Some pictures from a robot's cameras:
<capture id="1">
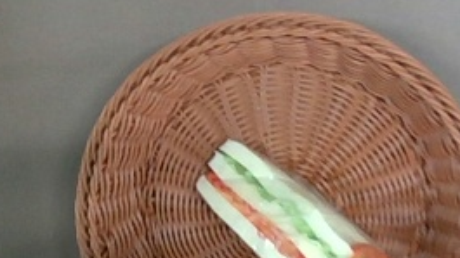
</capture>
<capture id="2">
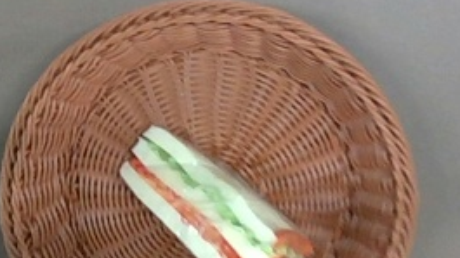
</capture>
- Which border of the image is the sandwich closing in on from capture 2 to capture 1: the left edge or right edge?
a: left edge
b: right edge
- b
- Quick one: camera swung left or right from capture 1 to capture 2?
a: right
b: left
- a
